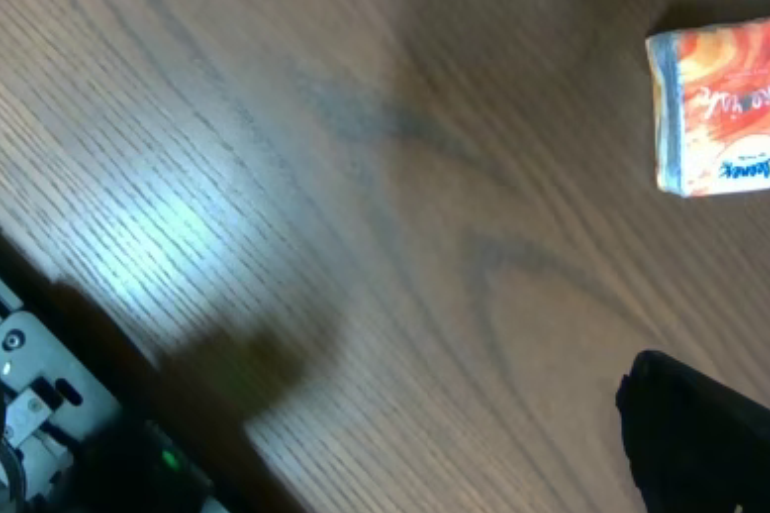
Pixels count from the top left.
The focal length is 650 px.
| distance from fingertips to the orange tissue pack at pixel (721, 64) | 25.9 cm. |
